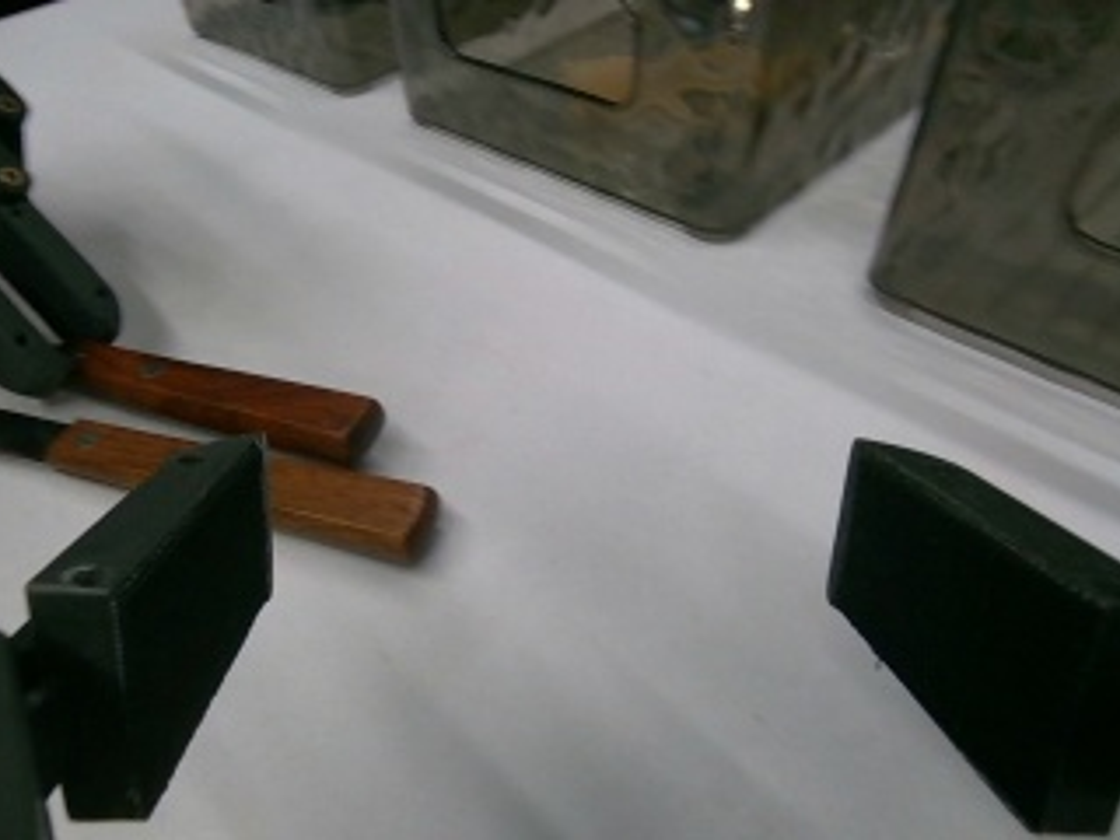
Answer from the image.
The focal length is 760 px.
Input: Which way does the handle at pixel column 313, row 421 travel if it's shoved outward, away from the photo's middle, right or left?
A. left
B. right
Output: A. left
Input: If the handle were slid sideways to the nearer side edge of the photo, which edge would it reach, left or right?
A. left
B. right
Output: A. left
